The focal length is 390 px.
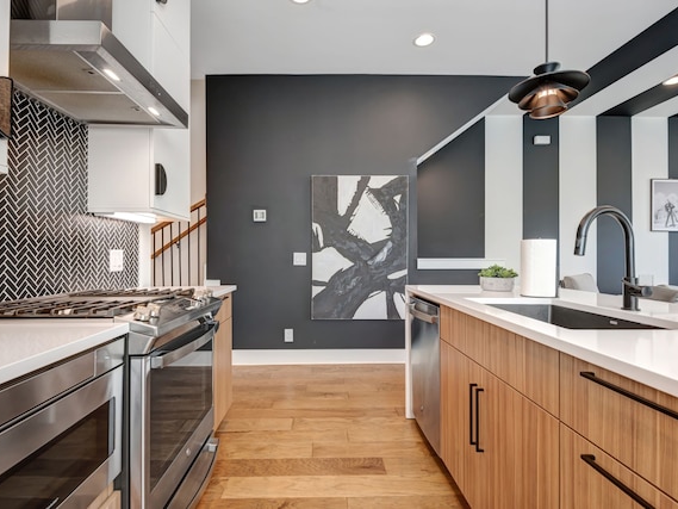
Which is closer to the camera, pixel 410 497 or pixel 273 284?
pixel 410 497

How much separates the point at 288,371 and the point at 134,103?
273 cm

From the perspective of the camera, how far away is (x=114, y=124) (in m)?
1.98

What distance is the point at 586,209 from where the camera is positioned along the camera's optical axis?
193 inches

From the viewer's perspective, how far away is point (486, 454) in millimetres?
1426

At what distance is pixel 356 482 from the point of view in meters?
1.94

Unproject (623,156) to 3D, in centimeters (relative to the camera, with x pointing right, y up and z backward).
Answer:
(350, 120, -491)

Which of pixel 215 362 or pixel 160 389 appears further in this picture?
pixel 215 362

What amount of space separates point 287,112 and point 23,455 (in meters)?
3.76

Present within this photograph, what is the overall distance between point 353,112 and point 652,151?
382 centimetres

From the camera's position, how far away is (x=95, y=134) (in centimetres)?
200

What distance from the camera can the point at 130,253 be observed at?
2.44m

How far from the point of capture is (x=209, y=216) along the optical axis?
3.91 metres

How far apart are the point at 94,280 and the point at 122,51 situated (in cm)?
125

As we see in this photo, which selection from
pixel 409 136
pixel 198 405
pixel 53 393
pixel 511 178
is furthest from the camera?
pixel 511 178

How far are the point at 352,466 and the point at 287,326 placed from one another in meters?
1.99

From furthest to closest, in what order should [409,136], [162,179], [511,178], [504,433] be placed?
[511,178] → [409,136] → [162,179] → [504,433]

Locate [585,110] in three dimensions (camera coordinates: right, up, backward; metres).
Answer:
(2.89, 1.69, -4.66)

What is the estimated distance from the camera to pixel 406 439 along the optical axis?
2.38m

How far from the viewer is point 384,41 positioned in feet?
11.2

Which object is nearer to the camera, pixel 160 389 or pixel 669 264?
pixel 160 389

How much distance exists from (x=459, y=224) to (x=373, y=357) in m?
1.87

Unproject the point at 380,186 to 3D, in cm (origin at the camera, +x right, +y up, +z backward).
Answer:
(42, 69, -395)
